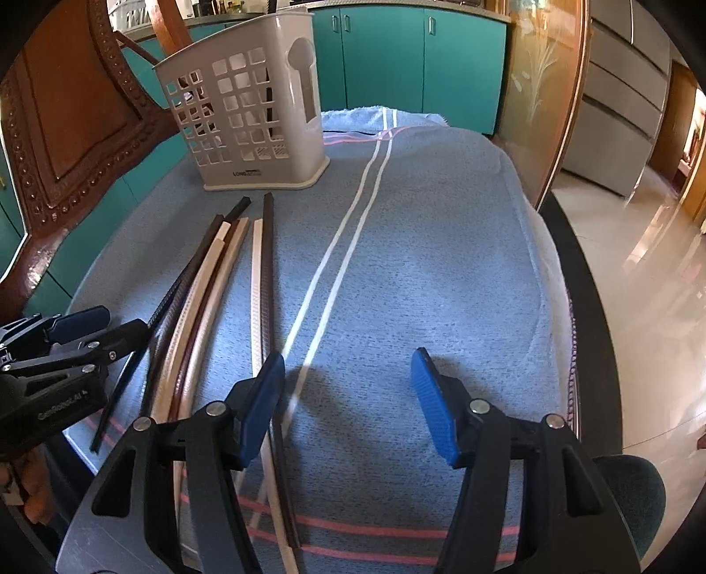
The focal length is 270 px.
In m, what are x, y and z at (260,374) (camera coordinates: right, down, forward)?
(-0.034, 0.033, 0.097)

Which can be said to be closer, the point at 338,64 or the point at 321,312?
the point at 321,312

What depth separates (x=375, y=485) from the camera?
8.9cm

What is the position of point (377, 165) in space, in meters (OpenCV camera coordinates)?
(0.025, -0.109, 0.226)

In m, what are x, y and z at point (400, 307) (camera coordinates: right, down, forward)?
(0.026, 0.010, 0.139)

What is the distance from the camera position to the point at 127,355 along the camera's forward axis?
12.7cm

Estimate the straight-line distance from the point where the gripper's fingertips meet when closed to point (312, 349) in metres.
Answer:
0.02

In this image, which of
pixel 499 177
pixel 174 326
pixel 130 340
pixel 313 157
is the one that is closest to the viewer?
pixel 130 340

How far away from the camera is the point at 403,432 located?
0.333ft

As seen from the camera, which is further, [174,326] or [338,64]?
[338,64]

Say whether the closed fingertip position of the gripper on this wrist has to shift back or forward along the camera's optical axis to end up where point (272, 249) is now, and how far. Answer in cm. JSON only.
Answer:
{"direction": "forward", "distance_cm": 4.6}

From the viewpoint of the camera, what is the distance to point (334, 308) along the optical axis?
14.3 centimetres

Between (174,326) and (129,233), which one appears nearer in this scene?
(174,326)

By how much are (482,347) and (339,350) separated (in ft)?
0.23

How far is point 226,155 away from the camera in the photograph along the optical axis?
8.22 inches

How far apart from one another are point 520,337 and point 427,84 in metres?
1.48

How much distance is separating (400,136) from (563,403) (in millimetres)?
266

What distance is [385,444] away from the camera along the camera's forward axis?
0.10 metres

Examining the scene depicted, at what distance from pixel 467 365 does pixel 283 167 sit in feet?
0.66

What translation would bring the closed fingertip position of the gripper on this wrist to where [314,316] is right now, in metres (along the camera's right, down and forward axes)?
(-0.019, -0.021, 0.012)

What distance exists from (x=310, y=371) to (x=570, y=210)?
4.282ft

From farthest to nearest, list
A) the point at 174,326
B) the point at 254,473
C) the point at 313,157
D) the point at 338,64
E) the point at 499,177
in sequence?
the point at 338,64, the point at 313,157, the point at 499,177, the point at 174,326, the point at 254,473

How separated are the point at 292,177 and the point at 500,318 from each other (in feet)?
0.63

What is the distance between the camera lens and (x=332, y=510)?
0.271ft

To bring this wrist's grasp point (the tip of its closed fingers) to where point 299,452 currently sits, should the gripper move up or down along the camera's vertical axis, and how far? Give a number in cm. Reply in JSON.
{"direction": "down", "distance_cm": 3.4}

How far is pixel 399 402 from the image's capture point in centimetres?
11.0

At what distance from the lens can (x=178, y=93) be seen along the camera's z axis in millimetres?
154
